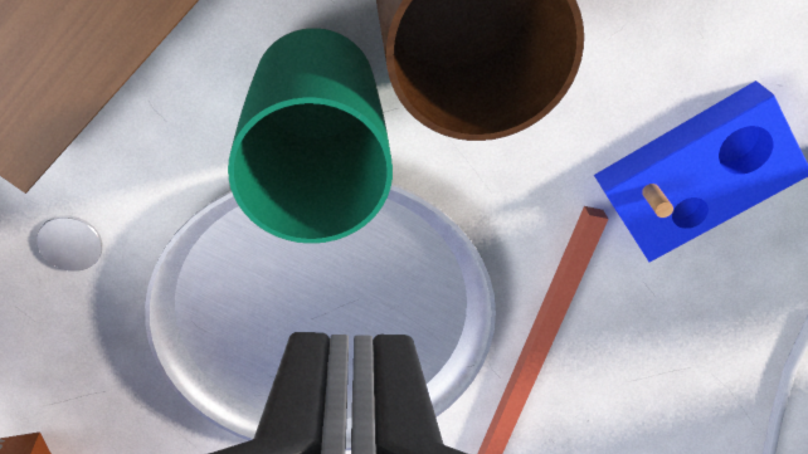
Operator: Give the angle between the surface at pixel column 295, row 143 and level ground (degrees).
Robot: 87
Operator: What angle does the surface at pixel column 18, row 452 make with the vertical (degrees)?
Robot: 0
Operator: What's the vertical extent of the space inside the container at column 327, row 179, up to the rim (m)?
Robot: 0.068
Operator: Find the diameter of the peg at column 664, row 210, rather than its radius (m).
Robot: 0.006
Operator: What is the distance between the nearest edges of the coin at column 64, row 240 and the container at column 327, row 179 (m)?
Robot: 0.085
